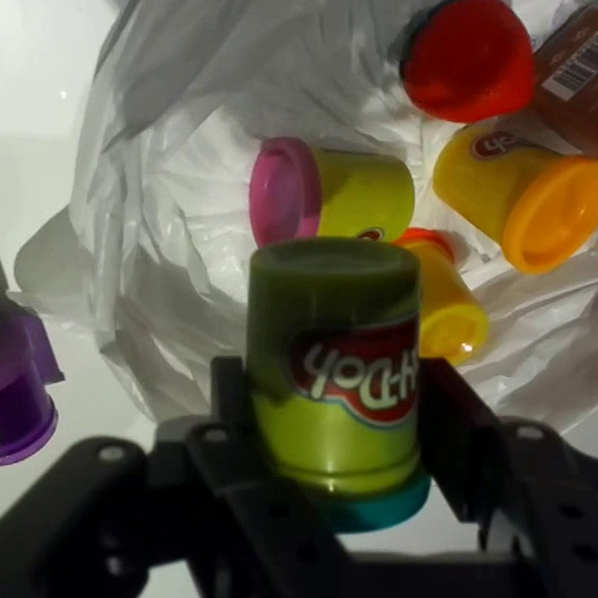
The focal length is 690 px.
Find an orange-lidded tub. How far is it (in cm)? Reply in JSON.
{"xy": [511, 193], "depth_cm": 26.7}
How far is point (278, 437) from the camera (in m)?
0.14
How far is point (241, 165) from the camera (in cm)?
29.3
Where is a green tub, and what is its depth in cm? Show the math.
Position in the image: (345, 415)
Opposite edges: (249, 388), (418, 381)
Size in the image = sqrt((418 - 249)^2 + (388 - 381)^2) = 169 px
True size ≈ 3.5 cm
Distance from the camera = focal length * true size / size in the image = 690 * 3.5 / 169 = 14.3 cm
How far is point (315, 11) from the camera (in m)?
0.26
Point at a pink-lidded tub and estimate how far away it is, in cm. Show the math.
Position in the image: (335, 193)
Opposite edges: (249, 192), (413, 186)
Size in the image = sqrt((413 - 249)^2 + (192 - 186)^2) = 164 px
True size ≈ 6.8 cm
Distance from the camera = focal length * true size / size in the image = 690 * 6.8 / 164 = 28.6 cm
